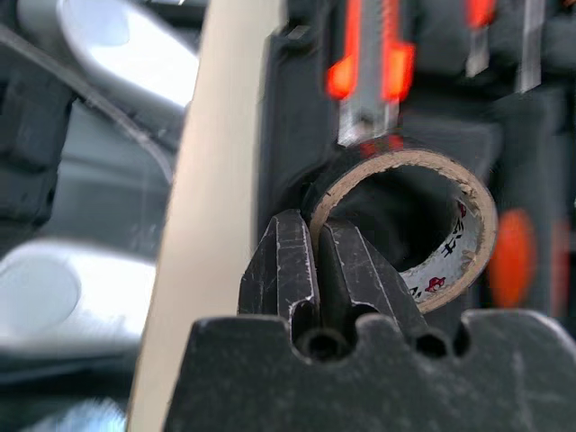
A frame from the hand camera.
Question: Is the spot at pixel x=248, y=46 more distant from the camera than 100 mm?
A: No B: Yes
Answer: B

Question: What's the depth to the spot at pixel x=533, y=52?
A: 513 mm B: 257 mm C: 128 mm
Answer: C

Question: Tell me whether the spot at pixel x=88, y=328 is closer to the camera than the spot at pixel x=328, y=339.
A: No B: Yes
Answer: A

Question: Is the spot at pixel x=54, y=41 more than 160 mm from where the picture was taken?
A: No B: Yes
Answer: B

Question: Work out how far the spot at pixel x=316, y=145 is from the camera's viewpoint.
A: 416 mm B: 115 mm C: 176 mm D: 271 mm
Answer: B

Question: Is the separation between the spot at pixel x=443, y=297 and the camera under 50 mm?
A: Yes B: No
Answer: B

